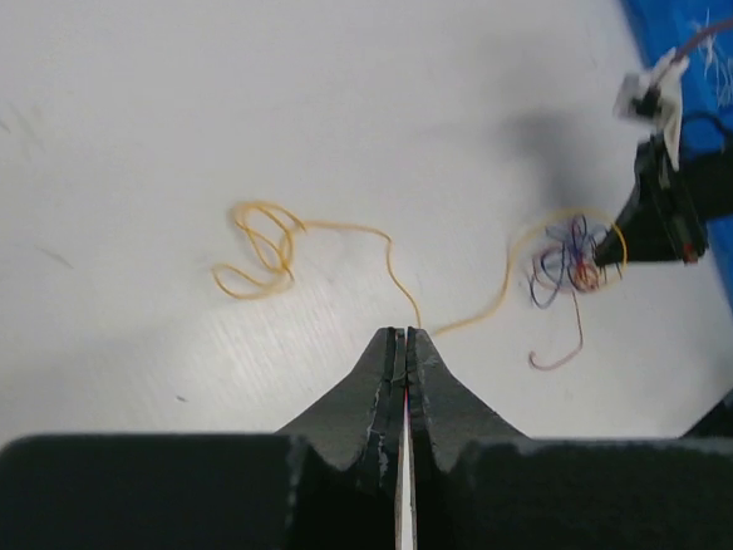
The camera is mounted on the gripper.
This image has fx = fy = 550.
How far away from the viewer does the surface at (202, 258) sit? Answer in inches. Maybe 15.9 in.
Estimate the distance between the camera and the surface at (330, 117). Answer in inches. Roughly 17.9 in from the viewpoint.
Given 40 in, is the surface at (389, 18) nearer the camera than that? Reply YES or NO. YES.
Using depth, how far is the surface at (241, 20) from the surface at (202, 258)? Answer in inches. approx 7.5 in
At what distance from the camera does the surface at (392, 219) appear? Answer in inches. The depth is 18.3 in.
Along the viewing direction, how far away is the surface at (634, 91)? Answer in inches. Depth: 15.9 in.
